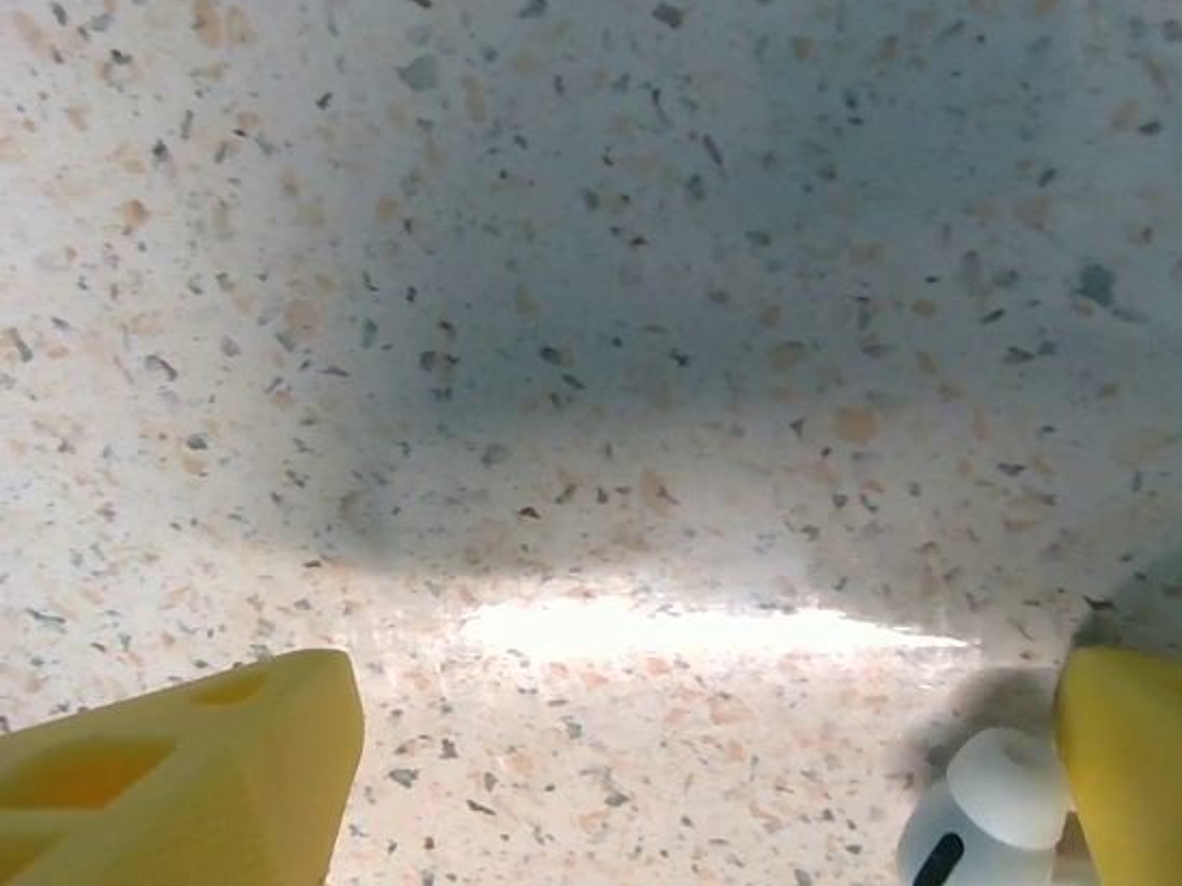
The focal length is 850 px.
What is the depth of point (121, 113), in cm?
9.8
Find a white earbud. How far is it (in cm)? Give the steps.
Pixel: (988, 826)
Edge pixels: (917, 807), (1068, 807)
Apparent size = 1068 - 917 = 151 px
Real size ≈ 1.6 cm
Distance = focal length * real size / apparent size = 850 * 1.6 / 151 = 9.0 cm
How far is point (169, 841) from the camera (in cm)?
6.2
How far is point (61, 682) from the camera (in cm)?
12.9
